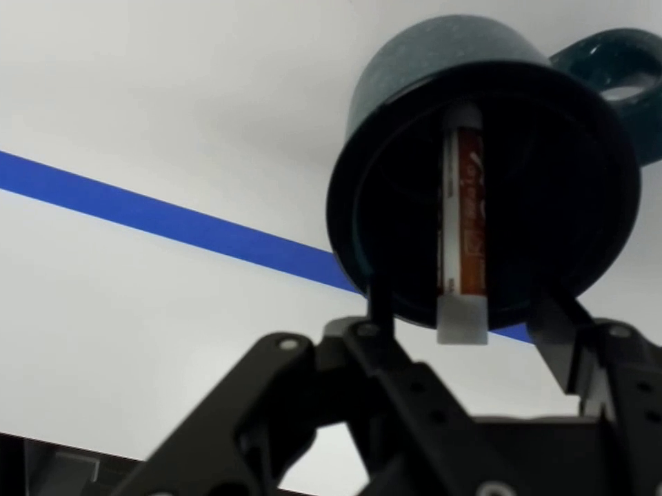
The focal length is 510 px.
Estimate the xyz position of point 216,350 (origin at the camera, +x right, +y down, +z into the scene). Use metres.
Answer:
(-0.075, 0.068, 0.339)

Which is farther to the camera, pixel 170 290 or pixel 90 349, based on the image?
pixel 90 349

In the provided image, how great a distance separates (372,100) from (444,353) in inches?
8.34

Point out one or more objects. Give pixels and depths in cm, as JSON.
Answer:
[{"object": "marker", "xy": [462, 213], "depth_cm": 18.4}]

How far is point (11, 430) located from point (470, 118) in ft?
1.342

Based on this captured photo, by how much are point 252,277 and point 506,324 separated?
158mm

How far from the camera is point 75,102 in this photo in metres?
0.245

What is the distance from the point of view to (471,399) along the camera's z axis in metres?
0.351

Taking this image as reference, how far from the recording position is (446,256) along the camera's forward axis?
0.606ft

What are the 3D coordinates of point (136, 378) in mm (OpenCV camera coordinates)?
(-134, 90, 360)

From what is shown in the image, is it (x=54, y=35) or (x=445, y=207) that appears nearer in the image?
(x=445, y=207)

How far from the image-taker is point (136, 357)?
0.347 metres

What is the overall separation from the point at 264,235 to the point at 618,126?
0.608 ft

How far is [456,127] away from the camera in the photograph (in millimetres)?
192

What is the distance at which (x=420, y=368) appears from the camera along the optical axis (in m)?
0.101

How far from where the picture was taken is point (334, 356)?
0.401ft

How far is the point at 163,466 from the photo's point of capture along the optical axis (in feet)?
0.276

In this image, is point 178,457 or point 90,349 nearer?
point 178,457
